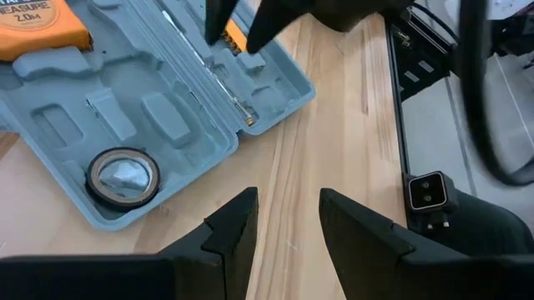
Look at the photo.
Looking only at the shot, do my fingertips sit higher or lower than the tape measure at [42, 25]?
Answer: The fingertips are lower in the shot.
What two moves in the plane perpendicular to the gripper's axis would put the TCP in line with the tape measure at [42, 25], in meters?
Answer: The gripper should go 0.167 m to the left and 0.075 m up.
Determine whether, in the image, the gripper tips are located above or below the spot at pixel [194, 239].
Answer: The gripper tips appear above the spot at pixel [194, 239] in the image.
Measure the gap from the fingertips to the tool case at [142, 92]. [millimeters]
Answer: Looks like 174 mm.
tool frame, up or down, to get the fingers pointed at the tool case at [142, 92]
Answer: For pointing at the tool case at [142, 92], the required vertical shift in the gripper's frame is up.
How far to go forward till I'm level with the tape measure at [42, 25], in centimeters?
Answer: Around 10.5 cm forward.
